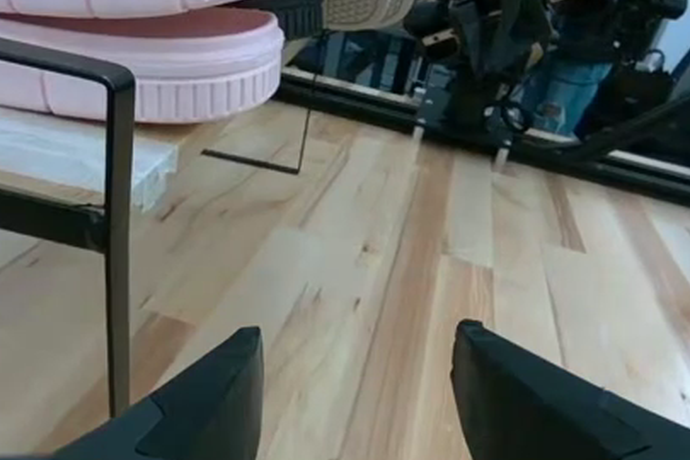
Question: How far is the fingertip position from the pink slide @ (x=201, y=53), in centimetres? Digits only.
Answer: 11.9

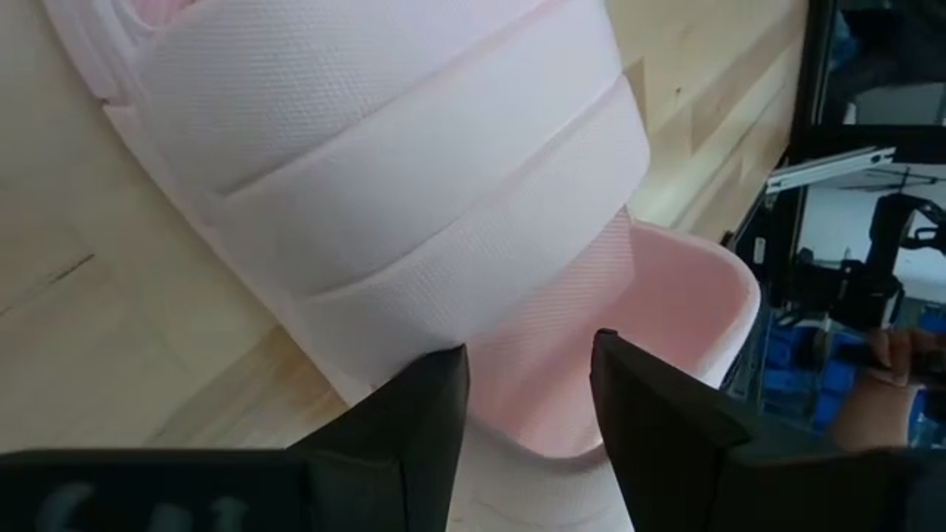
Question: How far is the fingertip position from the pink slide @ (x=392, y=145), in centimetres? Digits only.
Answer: 5.5

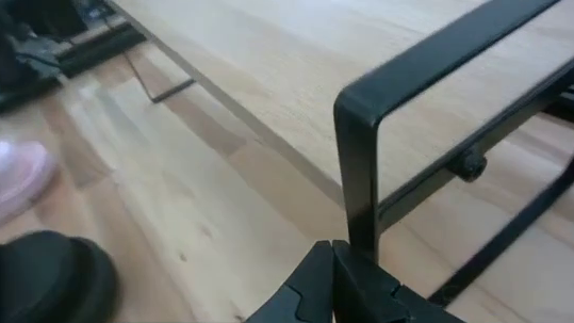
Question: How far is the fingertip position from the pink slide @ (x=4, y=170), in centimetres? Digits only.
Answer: 37.5

